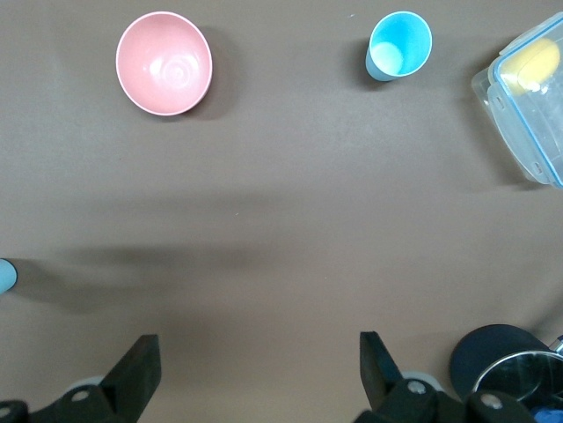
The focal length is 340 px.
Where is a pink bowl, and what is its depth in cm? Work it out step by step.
Pixel: (163, 57)
Opposite edges: (116, 63), (211, 63)
Span in pixels = 211 - 116 = 95 px
Real span ≈ 13.1 cm
Depth = focal length × real span / span in pixels = 340 × 13.1 / 95 = 46.9 cm
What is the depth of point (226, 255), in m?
0.558
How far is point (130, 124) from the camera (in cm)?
53.0
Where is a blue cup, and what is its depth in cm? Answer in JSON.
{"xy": [399, 48], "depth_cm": 48.6}
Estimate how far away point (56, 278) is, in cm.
58.0
